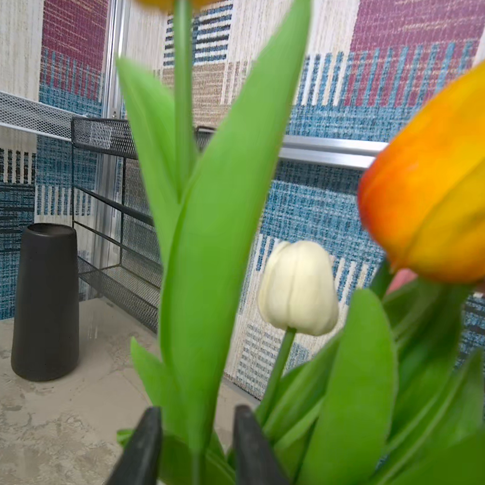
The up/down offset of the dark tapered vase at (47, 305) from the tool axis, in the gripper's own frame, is 0.17 m down.
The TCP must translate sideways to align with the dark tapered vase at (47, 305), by 0.21 m to the left.
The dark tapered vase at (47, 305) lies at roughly 0.43 m from the camera.
